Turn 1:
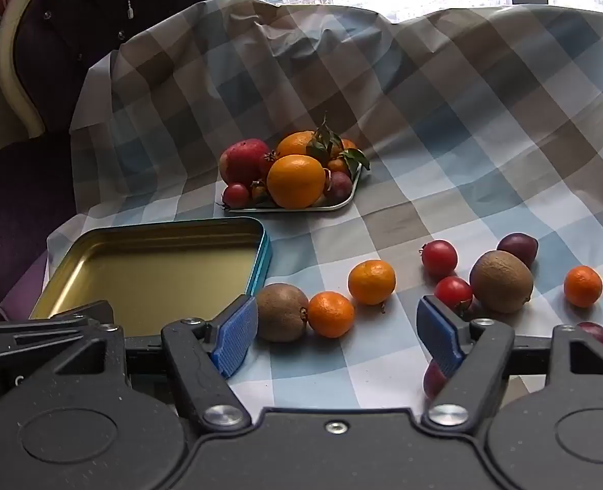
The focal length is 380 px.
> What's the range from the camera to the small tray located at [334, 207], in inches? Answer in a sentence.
I'd estimate 17.2in.
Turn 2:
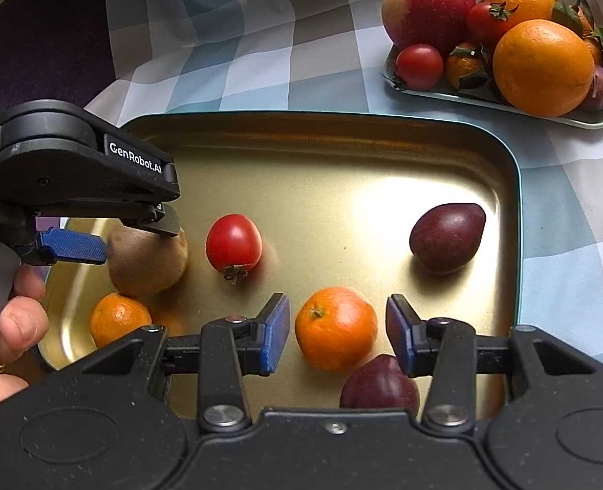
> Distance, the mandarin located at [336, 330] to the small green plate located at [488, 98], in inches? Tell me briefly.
About 6.9in, straight-line.
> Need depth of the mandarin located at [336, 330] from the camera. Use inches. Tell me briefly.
Around 6.5in.
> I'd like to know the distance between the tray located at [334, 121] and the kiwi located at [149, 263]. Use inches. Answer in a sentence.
They're about 5.4in apart.
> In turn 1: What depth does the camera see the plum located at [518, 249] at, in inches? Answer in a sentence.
The plum located at [518, 249] sits about 11.9in away.
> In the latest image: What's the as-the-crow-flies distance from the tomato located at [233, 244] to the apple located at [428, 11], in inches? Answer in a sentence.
It comes to 7.5in.
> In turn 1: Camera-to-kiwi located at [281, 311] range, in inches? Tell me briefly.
Depth: 11.9in.
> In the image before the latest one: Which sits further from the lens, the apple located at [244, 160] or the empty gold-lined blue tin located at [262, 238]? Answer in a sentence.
My answer is the apple.
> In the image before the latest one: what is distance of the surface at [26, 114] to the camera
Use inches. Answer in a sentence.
It's about 21.7in away.
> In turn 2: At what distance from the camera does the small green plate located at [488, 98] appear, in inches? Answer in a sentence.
The small green plate located at [488, 98] sits about 8.4in away.
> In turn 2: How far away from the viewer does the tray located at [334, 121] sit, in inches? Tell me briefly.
8.8in from the camera.
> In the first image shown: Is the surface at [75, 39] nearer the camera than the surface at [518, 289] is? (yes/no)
no
